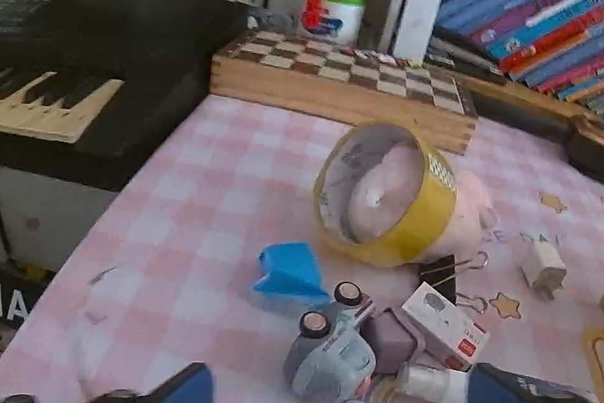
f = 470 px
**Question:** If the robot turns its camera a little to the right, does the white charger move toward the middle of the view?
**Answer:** yes

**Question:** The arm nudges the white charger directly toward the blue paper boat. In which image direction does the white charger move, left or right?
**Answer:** left

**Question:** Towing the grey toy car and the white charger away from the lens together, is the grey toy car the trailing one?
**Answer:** yes

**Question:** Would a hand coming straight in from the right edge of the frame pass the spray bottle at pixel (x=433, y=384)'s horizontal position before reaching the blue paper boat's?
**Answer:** yes

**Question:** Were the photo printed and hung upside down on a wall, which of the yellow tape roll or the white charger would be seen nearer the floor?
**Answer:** the yellow tape roll

